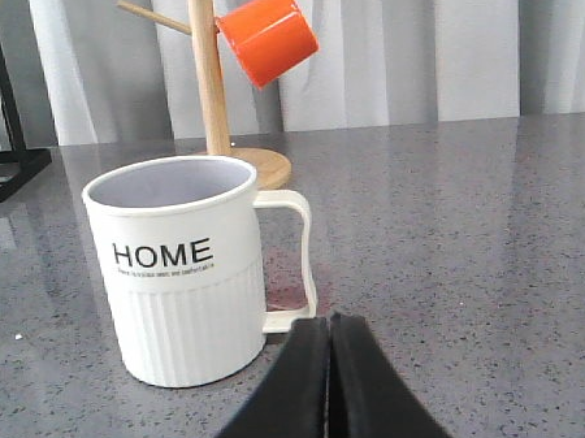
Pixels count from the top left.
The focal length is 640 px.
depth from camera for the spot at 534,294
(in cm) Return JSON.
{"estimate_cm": 38.0}
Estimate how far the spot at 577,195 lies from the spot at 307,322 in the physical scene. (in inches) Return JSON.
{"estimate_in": 18.6}
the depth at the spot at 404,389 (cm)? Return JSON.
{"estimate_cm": 8.6}
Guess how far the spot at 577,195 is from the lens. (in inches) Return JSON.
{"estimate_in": 20.4}
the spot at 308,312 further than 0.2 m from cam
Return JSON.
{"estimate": true}
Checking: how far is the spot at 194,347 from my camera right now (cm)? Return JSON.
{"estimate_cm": 31.4}
